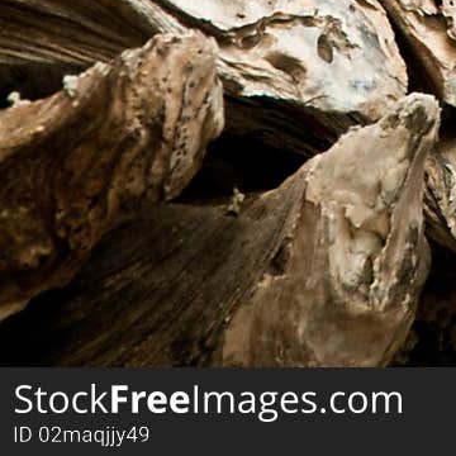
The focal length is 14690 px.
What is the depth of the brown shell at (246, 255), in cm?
387.0
